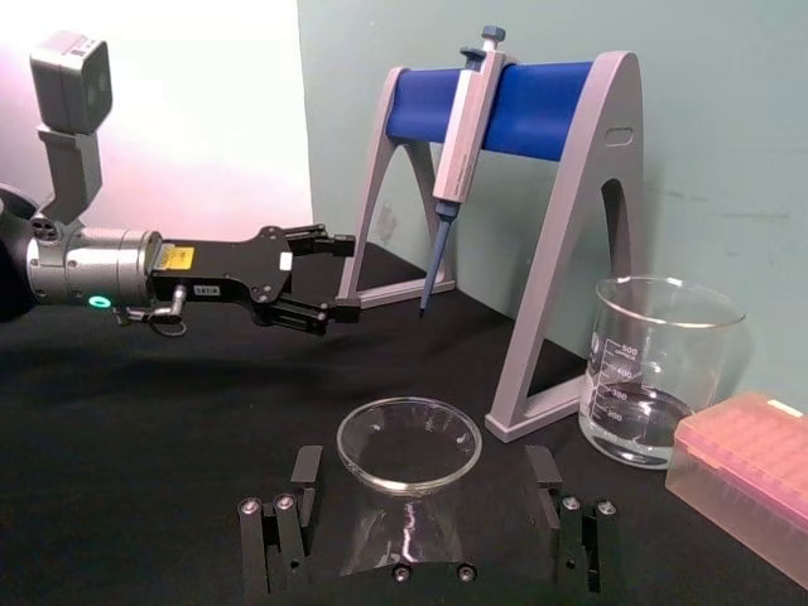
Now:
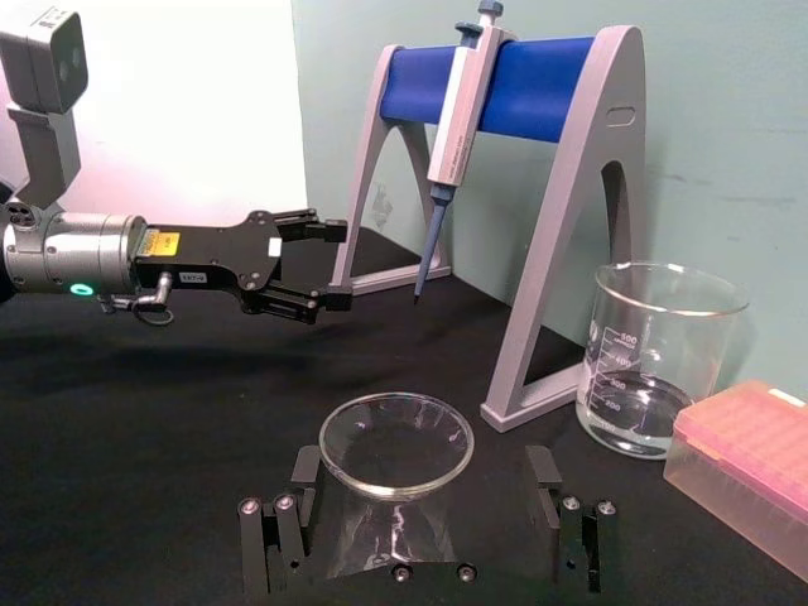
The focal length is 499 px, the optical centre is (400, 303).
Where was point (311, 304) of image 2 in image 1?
[321, 317]
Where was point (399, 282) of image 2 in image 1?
[405, 295]
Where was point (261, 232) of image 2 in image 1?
[273, 247]
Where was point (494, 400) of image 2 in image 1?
[498, 411]
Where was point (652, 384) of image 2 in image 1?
[653, 395]
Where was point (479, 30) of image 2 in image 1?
[482, 55]
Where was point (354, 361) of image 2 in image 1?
[360, 373]
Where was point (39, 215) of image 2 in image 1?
[62, 230]
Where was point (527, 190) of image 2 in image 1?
[529, 206]
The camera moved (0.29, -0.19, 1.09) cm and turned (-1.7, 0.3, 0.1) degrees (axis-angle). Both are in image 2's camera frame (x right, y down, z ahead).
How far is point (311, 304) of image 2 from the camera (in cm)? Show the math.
In image 1: (321, 317)
Lens distortion: small
Corrected for the turn = (321, 317) rotated by (1.7, -0.3, -0.1) degrees = (318, 302)
Parallax in x = 318 - 311 = 7 px, too small to triangulate
Depth ~ 33.3 cm
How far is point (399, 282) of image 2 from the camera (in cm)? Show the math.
In image 1: (405, 295)
Lens distortion: small
Corrected for the turn = (405, 295) rotated by (1.7, -0.3, -0.1) degrees = (402, 280)
Parallax in x = 402 - 399 = 3 px, too small to triangulate
Depth ~ 62.8 cm
